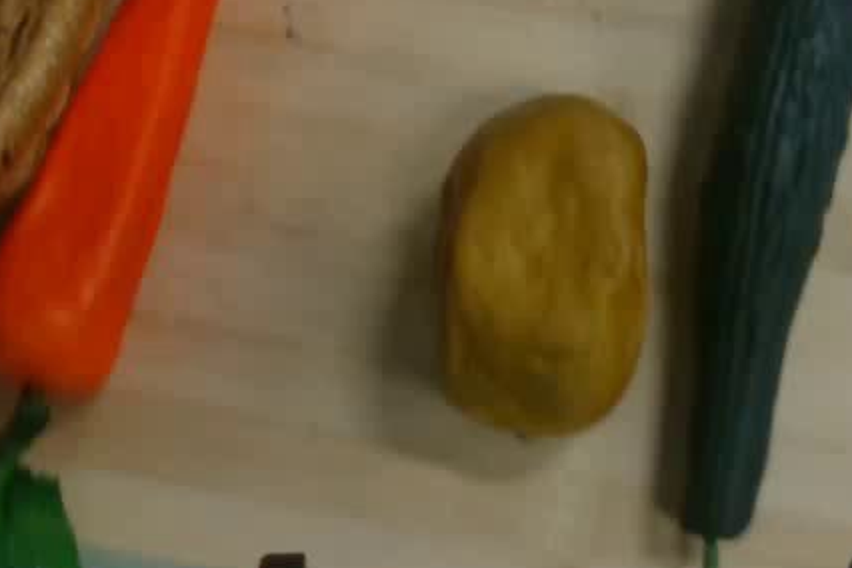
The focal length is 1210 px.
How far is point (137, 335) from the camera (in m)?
0.371
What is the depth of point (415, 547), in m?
0.355
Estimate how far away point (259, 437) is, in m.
0.364
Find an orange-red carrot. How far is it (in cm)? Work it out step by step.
Position in the image: (61, 285)
Opposite edges: (65, 118), (177, 154)
Size in pixels = sqrt((177 - 65)^2 + (154 - 118)^2) = 118 px
Real size ≈ 3.3 cm
Distance from the camera = focal length * real size / size in pixels = 1210 * 3.3 / 118 = 33.8 cm
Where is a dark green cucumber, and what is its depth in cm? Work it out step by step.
Position in the image: (769, 189)
Opposite edges: (702, 213), (819, 240)
Size in pixels = sqrt((819 - 702)^2 + (240 - 213)^2) = 120 px
Real size ≈ 3.3 cm
Distance from the camera = focal length * real size / size in pixels = 1210 * 3.3 / 120 = 33.3 cm
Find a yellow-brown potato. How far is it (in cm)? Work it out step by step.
Position in the image: (547, 189)
Opposite edges: (542, 99), (547, 435)
Size in pixels = sqrt((547 - 542)^2 + (435 - 99)^2) = 336 px
Real size ≈ 9.0 cm
Distance from the camera = focal length * real size / size in pixels = 1210 * 9.0 / 336 = 32.4 cm
